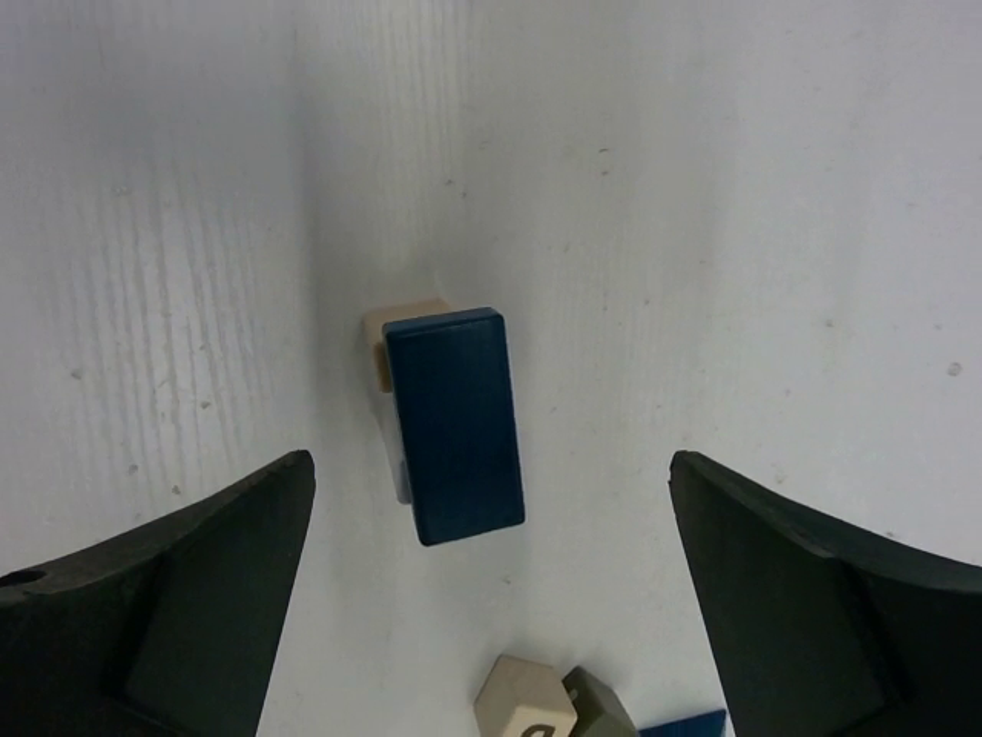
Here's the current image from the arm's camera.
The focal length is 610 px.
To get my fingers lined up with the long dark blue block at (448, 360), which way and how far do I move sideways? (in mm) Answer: left 12
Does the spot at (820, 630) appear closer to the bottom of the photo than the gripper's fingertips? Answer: yes
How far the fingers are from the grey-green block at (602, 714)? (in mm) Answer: 163
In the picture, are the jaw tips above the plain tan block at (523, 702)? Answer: yes
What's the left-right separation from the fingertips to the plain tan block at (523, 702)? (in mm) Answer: right 10
